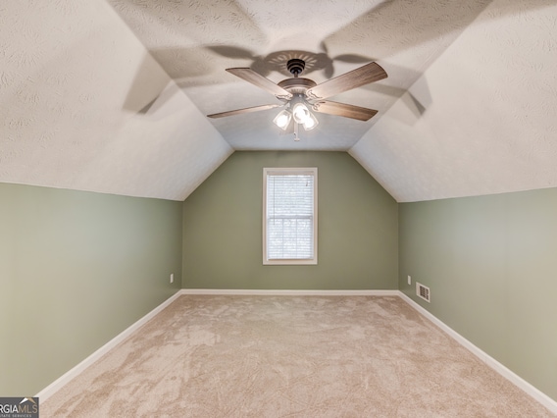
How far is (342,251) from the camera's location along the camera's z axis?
4.89m

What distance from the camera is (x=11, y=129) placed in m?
1.67

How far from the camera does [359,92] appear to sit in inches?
98.7

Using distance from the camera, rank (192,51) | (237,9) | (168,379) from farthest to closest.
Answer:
(168,379)
(192,51)
(237,9)

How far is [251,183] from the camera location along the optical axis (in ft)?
16.3

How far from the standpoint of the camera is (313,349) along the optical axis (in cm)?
295

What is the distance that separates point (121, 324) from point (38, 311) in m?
1.13

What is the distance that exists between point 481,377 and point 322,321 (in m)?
1.74

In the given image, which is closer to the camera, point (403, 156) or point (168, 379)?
point (168, 379)

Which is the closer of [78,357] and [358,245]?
[78,357]

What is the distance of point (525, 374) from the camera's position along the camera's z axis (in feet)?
7.26

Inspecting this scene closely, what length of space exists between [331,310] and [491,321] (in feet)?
6.45

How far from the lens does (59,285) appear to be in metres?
2.38

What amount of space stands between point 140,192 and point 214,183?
1573 mm

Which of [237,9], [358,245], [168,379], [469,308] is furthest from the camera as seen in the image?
[358,245]

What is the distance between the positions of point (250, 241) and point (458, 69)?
379 cm

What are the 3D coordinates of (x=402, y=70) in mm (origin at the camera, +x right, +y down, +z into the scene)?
(901, -1005, 2109)

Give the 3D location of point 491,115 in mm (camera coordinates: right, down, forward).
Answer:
(1450, -636, 1951)

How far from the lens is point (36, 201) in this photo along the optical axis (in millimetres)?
2188

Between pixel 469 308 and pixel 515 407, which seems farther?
pixel 469 308

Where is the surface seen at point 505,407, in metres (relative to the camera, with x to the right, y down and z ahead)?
(1.60, 1.40, 2.02)

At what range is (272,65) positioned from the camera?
2093mm

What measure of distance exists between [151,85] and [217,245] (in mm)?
3166
